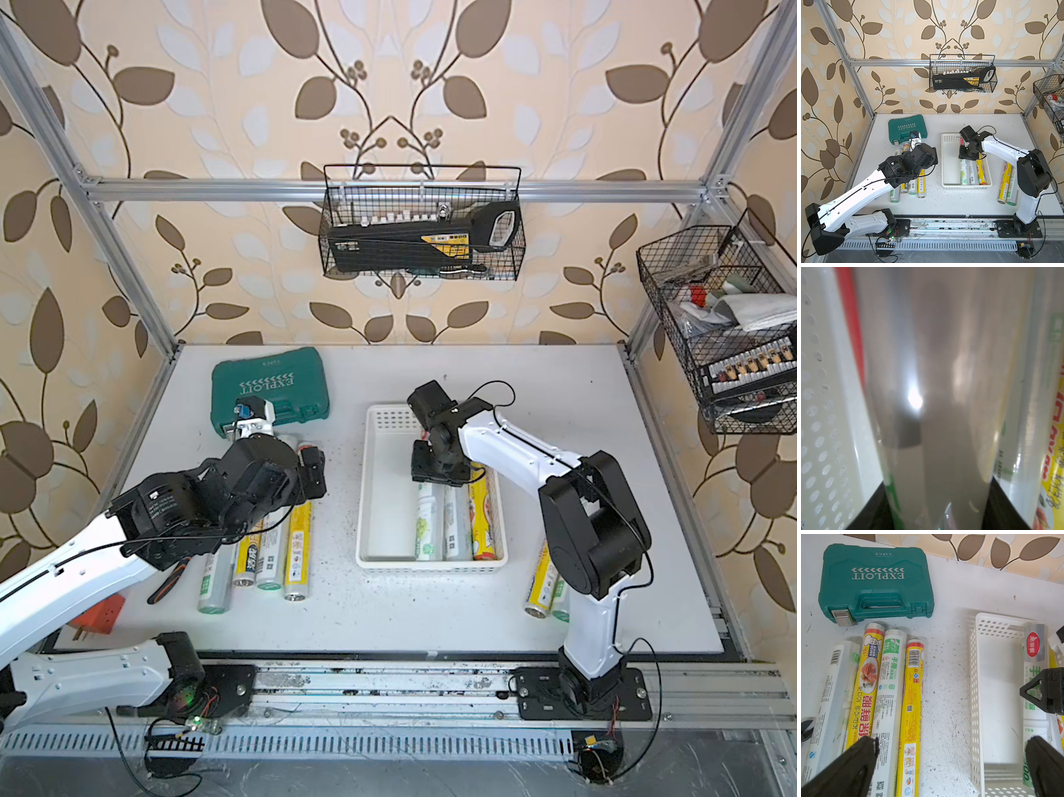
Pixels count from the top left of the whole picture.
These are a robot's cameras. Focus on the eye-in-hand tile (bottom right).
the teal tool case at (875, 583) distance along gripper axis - 33.8 cm
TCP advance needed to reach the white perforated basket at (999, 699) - 23.4 cm
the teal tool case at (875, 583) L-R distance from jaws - left: 17.7 cm
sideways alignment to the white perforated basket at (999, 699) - right: 11.4 cm
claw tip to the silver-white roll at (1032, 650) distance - 28.7 cm
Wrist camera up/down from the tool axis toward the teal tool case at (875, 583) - up
